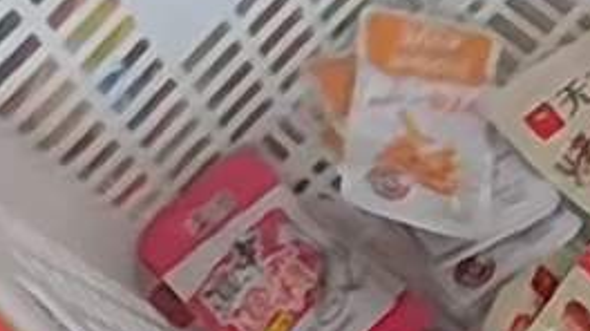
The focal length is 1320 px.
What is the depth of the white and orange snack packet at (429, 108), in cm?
58.6
